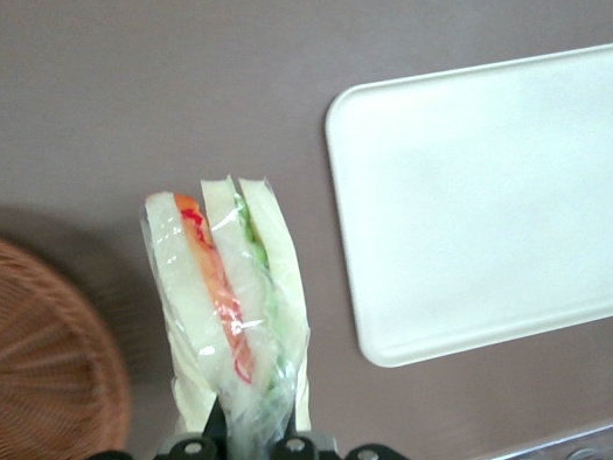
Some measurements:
point <13, 110> depth (m): 0.37
range to the wrapped triangular white-bread sandwich at <236, 302> (m): 0.14
line length the basket at <13, 367> to the wrapped triangular white-bread sandwich at <236, 302> (m): 0.36
point <319, 417> camera depth (m): 0.45
distance camera to the basket at <13, 367> (m): 0.39
distance camera to point <63, 171> (m): 0.38
true distance point <250, 159> to point <122, 244> (m): 0.13
point <132, 61> observed depth (m): 0.37
